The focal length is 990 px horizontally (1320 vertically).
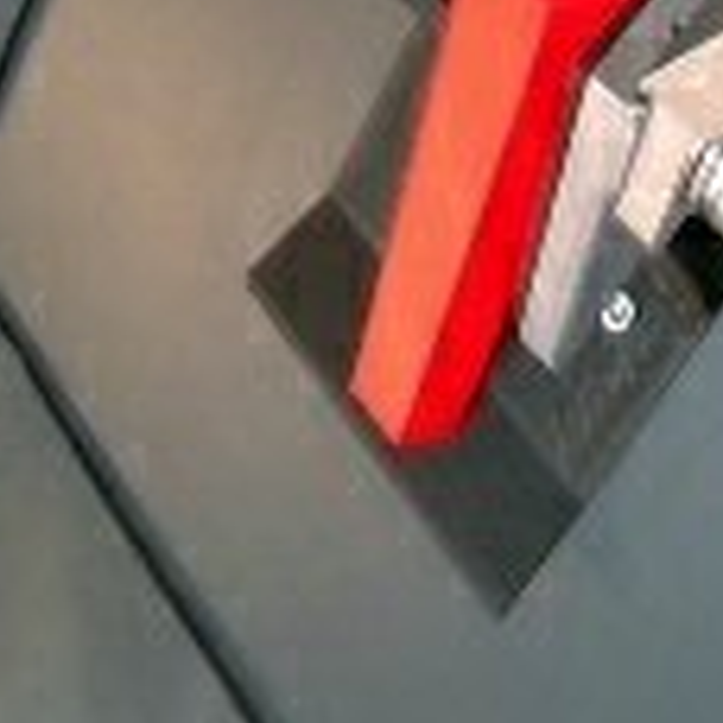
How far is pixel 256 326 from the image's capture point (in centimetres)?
38.7

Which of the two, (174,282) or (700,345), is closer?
(700,345)

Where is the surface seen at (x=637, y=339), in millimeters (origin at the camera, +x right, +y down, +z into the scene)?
(84, -6, 313)

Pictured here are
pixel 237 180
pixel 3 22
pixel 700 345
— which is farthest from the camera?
pixel 3 22

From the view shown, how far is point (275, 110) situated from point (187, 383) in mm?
95

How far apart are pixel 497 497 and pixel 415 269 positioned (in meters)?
0.080

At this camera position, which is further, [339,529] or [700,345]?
[339,529]

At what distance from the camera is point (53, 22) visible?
1.360 feet

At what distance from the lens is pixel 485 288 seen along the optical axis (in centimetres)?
27.3

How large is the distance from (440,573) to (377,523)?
1.07 inches

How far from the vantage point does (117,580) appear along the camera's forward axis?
1.361 feet

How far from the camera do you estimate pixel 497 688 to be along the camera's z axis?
1.182 feet

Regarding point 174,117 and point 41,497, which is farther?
point 41,497

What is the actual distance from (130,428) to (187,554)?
48 mm

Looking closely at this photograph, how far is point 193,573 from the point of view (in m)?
0.418

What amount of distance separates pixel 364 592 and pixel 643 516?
0.107m

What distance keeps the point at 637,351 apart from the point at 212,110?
6.87 inches

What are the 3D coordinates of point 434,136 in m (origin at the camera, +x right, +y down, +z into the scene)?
(0.018, -0.042, 0.242)

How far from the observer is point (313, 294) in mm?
342

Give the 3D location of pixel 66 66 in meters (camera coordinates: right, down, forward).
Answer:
(-0.128, -0.096, 0.415)

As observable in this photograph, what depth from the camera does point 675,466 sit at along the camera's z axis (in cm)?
32.2

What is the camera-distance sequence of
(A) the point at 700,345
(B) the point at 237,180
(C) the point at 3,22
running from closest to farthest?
(A) the point at 700,345
(B) the point at 237,180
(C) the point at 3,22

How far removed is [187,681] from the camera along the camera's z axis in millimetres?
405
